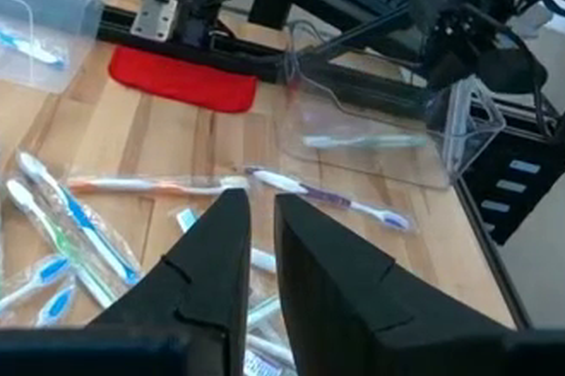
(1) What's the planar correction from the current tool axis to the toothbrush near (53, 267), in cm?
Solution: left by 14 / down by 21
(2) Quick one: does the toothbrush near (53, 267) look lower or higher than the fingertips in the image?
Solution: lower
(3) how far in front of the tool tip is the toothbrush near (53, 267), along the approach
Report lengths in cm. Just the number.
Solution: 27
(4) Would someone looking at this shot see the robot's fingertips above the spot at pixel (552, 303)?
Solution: yes
